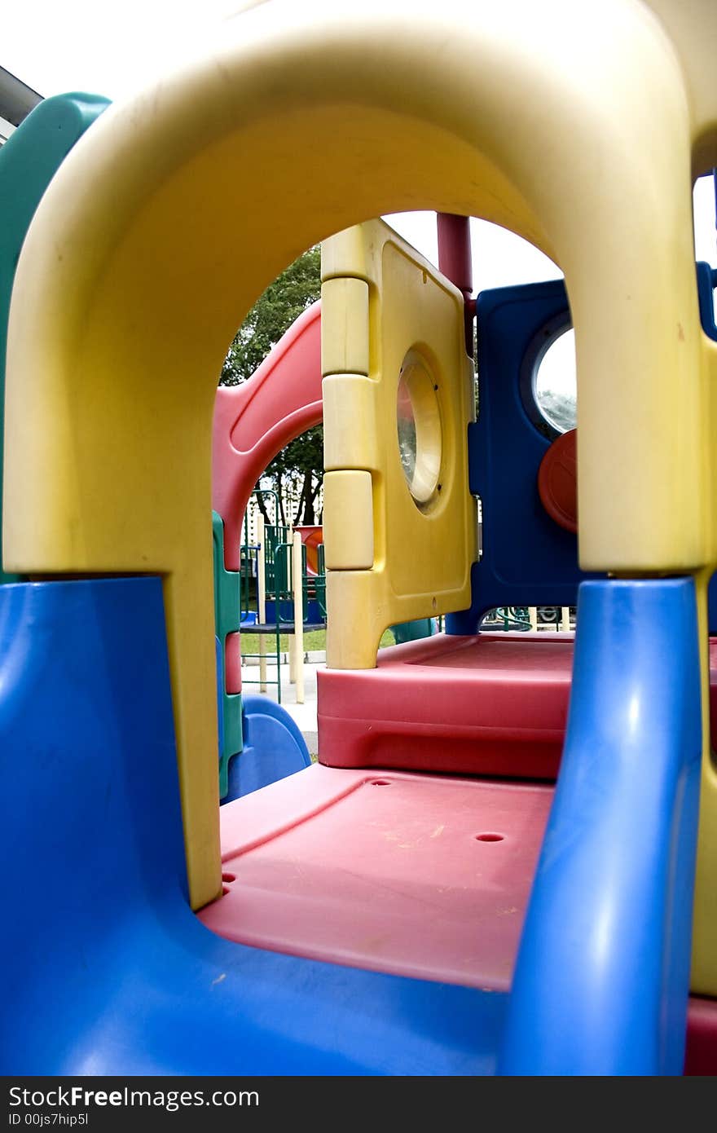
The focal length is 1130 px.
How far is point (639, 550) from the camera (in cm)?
125.0
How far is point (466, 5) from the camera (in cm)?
130.3
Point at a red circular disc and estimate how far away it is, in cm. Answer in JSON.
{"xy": [560, 482], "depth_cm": 278.0}
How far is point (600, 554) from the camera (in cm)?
126.0
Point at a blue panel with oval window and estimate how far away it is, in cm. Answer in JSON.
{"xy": [514, 456], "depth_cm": 289.8}
